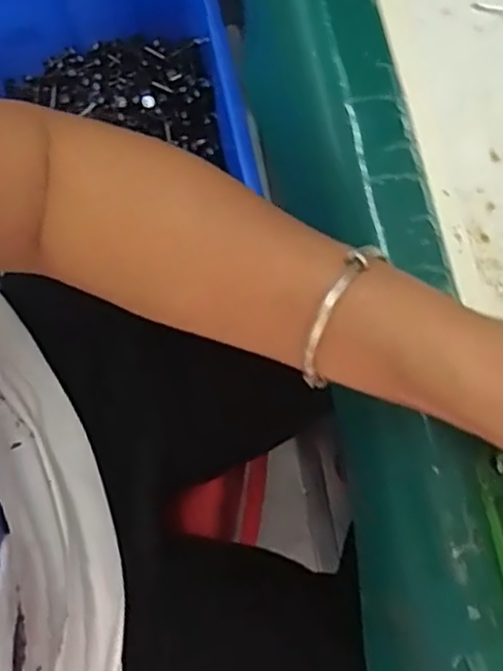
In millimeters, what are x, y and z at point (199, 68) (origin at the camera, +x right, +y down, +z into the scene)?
(-85, -440, 1065)

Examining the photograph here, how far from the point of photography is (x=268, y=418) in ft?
1.966

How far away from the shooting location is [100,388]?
56.1cm

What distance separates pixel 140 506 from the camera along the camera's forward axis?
1.948ft

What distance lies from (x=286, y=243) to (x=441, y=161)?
0.123 metres

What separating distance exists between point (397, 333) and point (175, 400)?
34.2cm

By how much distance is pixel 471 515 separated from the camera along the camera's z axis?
1.091ft

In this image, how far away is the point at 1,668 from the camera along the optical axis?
0.931 feet

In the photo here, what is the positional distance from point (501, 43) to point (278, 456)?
83.2cm

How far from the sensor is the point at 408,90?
0.354 metres

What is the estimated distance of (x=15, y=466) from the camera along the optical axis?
0.372 meters

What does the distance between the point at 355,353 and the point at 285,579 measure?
1.246 ft

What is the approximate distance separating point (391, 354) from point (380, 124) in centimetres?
14.7

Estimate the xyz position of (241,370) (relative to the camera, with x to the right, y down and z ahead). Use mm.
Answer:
(-9, 23, 583)

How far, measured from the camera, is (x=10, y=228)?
0.283 m

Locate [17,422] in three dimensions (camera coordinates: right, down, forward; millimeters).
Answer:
(-128, 43, 391)

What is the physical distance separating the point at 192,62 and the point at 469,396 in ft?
3.112

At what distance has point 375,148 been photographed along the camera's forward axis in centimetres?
35.1
